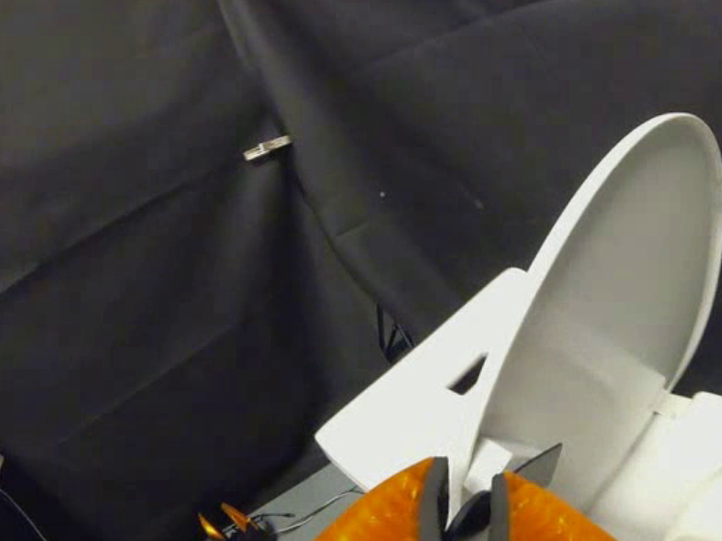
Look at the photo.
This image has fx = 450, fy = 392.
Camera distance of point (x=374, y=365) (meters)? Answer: 1.224 meters
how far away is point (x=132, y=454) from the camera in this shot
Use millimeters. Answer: 889 millimeters
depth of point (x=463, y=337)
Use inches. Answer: 20.3 inches
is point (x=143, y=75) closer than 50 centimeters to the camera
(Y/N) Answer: N
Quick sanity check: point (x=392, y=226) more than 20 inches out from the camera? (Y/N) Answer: Y
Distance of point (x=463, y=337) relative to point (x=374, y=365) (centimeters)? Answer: 74.3 centimeters
